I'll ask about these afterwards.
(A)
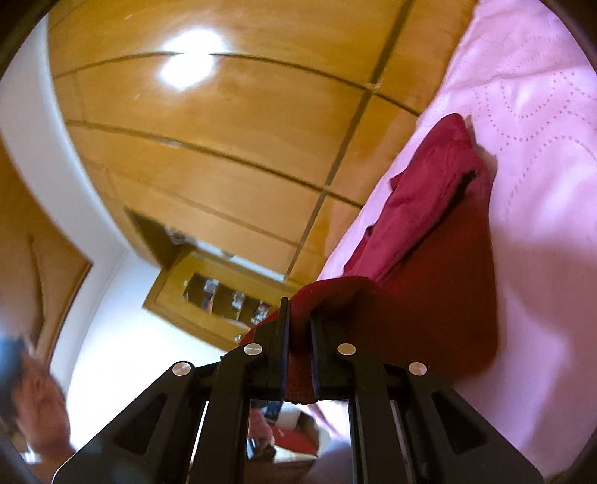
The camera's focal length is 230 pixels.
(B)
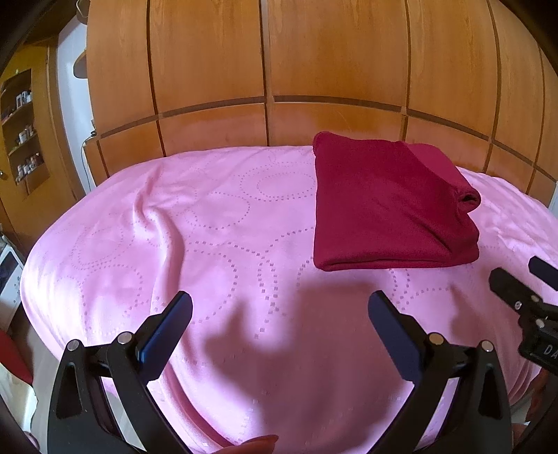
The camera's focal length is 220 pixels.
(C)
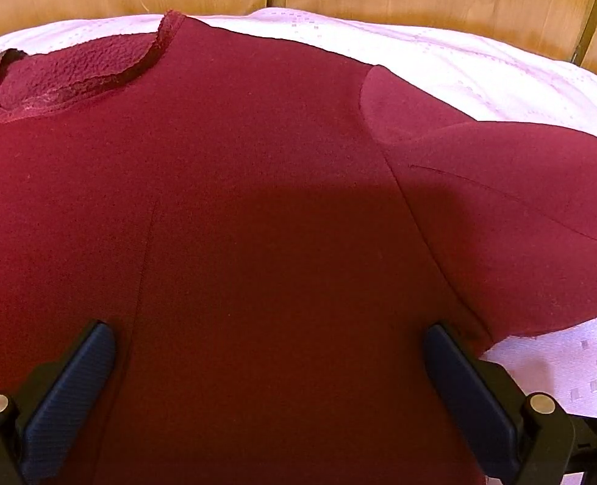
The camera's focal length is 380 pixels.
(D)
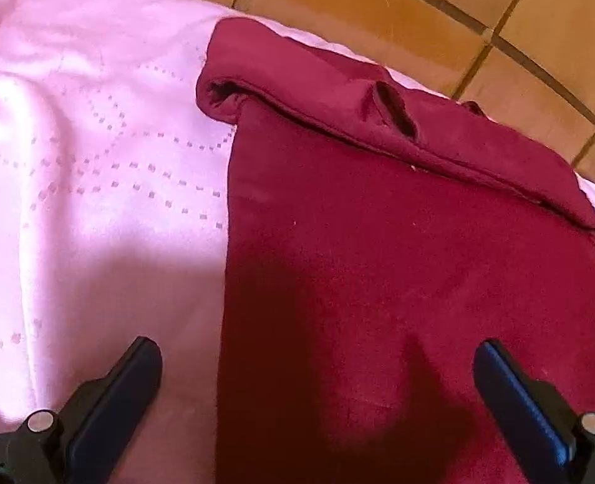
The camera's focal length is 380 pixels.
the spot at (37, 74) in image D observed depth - 192 mm
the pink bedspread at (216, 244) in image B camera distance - 249 mm
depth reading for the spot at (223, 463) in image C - 79 mm
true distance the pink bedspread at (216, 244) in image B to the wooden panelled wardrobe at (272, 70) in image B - 472 mm
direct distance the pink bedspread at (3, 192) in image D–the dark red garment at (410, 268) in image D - 194 mm
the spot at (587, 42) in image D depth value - 483 mm
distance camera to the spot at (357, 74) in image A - 400 mm
